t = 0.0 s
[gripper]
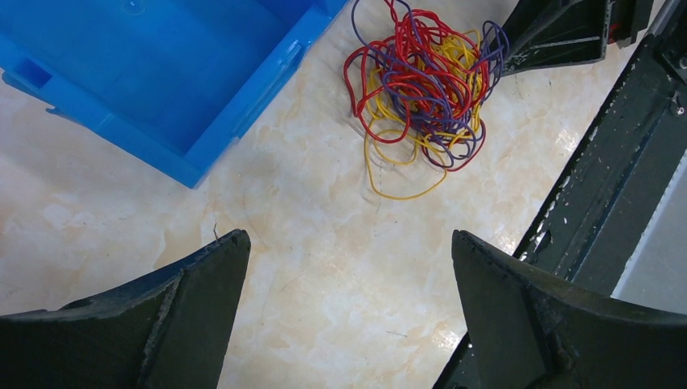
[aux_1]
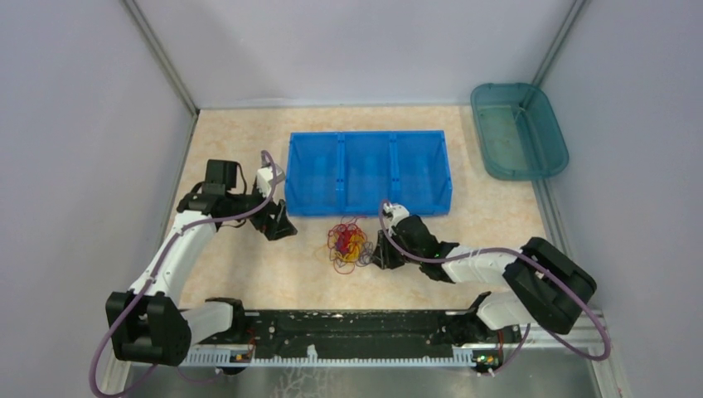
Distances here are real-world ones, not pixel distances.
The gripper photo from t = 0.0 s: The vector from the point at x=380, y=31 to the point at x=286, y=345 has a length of 0.27 m.
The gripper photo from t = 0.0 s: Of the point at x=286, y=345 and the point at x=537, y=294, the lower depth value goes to the point at x=537, y=294.
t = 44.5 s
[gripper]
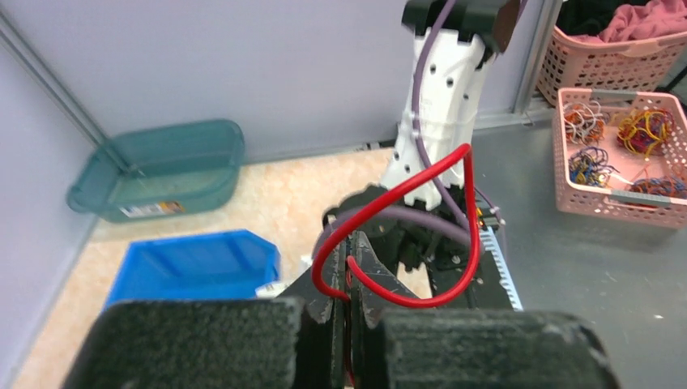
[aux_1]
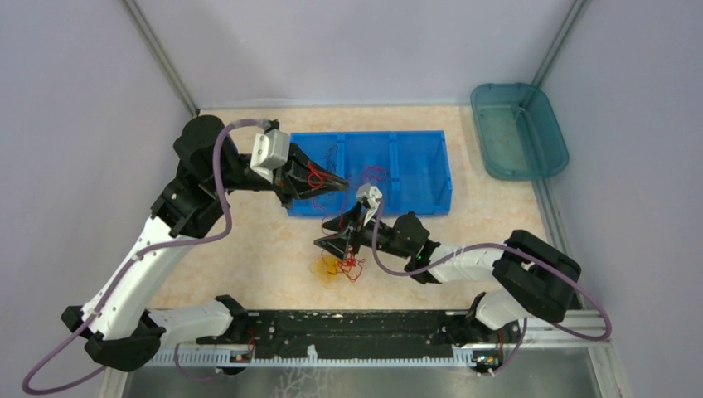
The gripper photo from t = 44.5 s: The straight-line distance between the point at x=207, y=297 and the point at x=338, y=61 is 0.54 m.
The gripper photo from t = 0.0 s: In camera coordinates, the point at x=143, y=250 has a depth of 0.24 m.
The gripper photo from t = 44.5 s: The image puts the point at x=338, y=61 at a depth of 0.75 m.
